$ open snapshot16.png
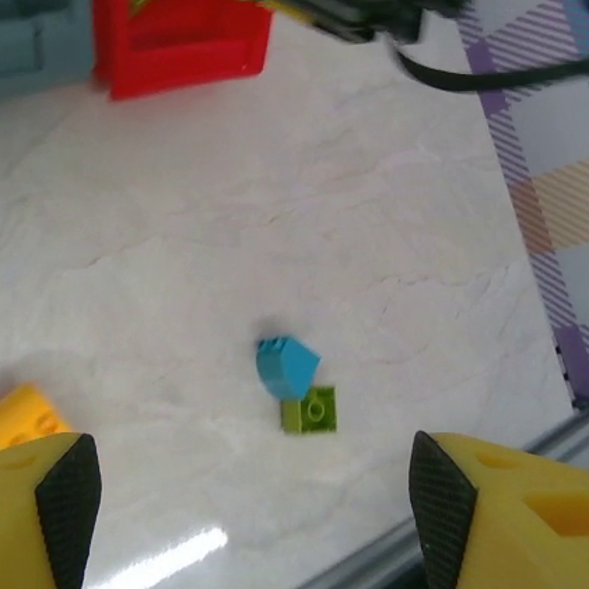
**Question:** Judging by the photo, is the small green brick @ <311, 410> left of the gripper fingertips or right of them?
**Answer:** right

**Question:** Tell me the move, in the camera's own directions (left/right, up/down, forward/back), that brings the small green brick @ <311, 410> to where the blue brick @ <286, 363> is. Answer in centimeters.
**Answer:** left: 1.9 centimetres; up: 3.8 centimetres; back: 2.4 centimetres

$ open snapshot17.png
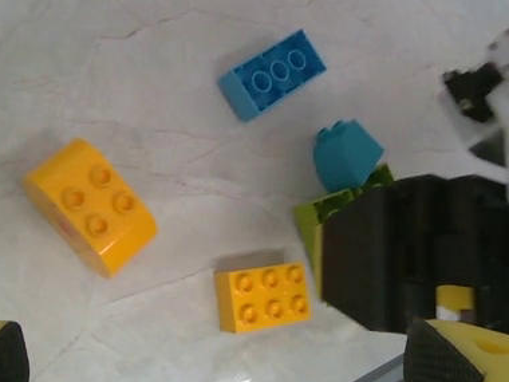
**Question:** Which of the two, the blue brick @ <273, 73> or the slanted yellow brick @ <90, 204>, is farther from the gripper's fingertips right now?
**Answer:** the blue brick

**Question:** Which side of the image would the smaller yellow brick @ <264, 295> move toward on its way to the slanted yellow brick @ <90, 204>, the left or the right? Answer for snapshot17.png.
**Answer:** left

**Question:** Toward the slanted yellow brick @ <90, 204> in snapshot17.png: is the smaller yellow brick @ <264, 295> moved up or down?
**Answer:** up

